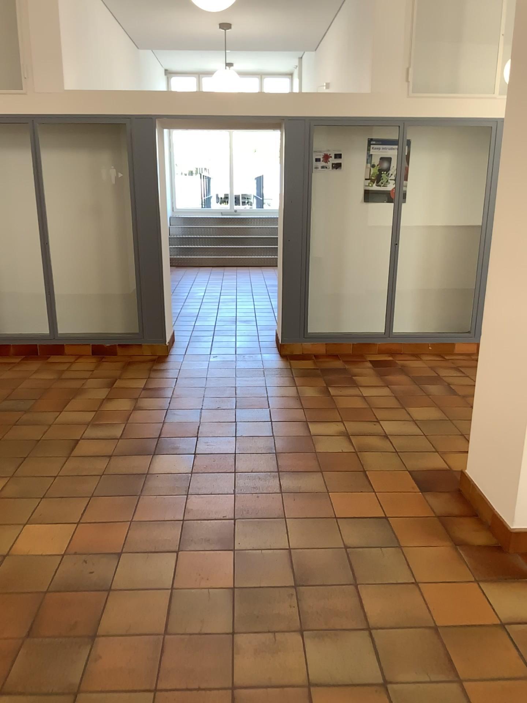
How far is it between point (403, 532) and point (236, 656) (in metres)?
1.06

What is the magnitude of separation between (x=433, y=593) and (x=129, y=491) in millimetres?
1613

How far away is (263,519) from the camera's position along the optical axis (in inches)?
113

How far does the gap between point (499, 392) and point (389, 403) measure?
5.57 feet

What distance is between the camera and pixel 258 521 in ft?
9.34

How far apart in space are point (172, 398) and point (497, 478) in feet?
8.22

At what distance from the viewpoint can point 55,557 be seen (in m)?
2.56

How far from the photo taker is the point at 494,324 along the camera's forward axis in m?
2.76

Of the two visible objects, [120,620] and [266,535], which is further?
[266,535]

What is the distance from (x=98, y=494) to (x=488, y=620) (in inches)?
76.7

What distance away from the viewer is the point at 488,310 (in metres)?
2.81

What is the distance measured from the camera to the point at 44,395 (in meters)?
4.52

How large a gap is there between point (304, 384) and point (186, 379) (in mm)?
998

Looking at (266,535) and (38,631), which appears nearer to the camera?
(38,631)

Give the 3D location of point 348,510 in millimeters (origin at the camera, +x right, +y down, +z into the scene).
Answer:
(435, 843, 2947)

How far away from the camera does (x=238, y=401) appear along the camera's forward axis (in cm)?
446

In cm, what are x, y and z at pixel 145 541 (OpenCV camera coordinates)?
(-54, 91, 268)

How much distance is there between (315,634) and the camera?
84.2 inches

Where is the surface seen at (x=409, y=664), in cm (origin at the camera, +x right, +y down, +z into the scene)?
(50, 110, 201)

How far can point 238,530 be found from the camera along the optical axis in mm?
2777
